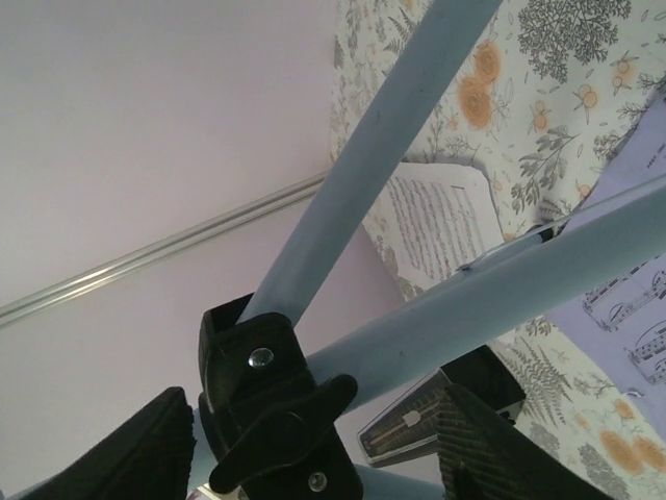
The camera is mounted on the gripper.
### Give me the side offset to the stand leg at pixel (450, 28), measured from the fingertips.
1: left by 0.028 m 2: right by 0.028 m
2

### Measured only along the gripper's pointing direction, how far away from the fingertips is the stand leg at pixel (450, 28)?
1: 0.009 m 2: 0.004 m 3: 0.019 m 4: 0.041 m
4

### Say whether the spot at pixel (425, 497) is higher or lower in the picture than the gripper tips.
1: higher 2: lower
2

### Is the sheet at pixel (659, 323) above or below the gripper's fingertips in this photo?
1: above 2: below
1

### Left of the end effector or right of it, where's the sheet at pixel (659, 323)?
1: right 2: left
1

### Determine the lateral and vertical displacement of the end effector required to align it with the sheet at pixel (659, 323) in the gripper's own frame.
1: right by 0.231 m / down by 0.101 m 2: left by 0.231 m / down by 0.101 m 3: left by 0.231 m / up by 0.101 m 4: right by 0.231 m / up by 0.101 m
1

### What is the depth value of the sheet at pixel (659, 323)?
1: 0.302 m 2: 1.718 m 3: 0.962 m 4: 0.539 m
1

